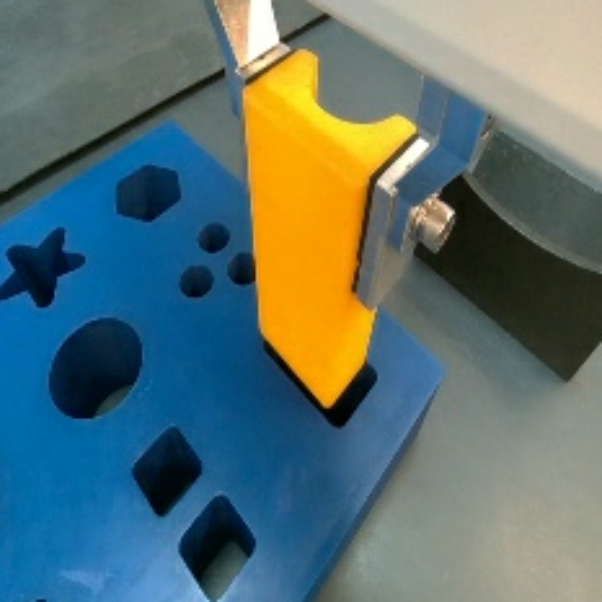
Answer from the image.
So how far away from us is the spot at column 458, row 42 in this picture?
70 mm.
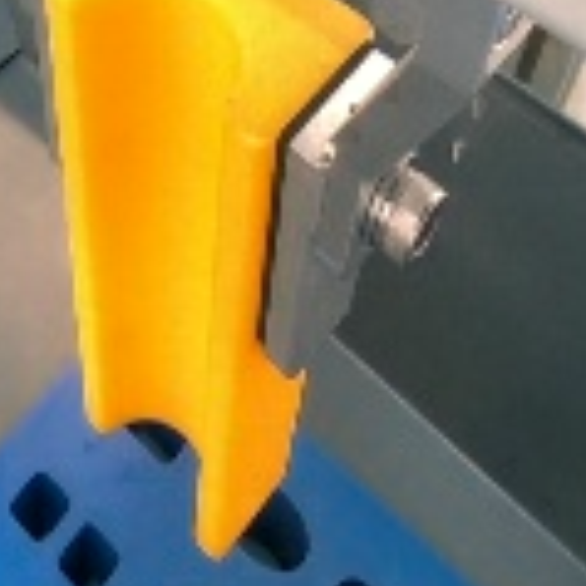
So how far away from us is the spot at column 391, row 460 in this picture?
461 mm.
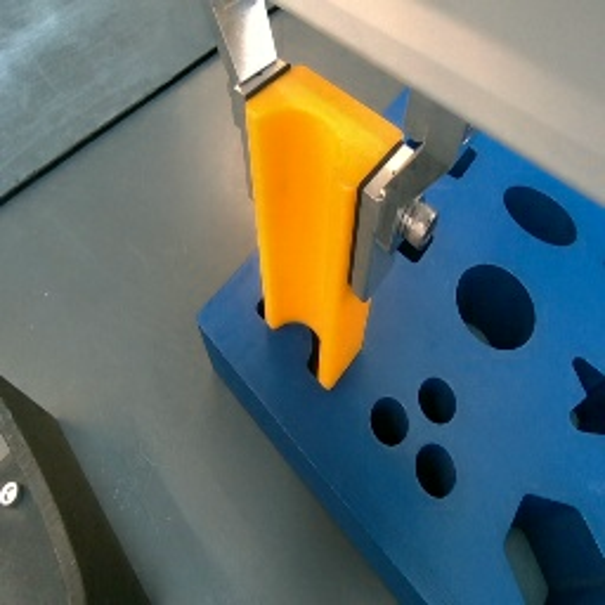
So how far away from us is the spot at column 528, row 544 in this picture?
205 mm.
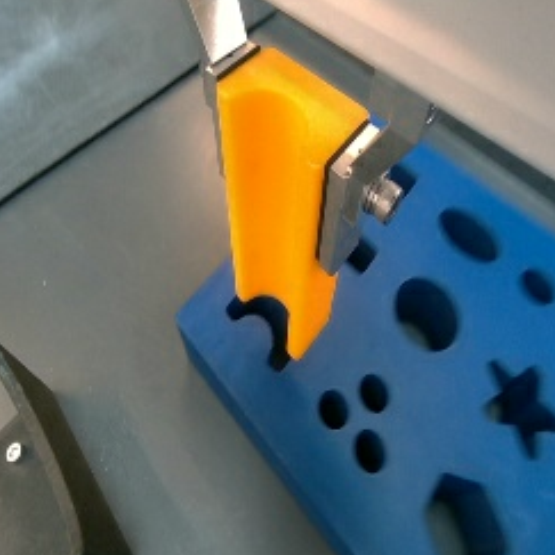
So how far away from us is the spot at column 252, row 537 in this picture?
229 mm.
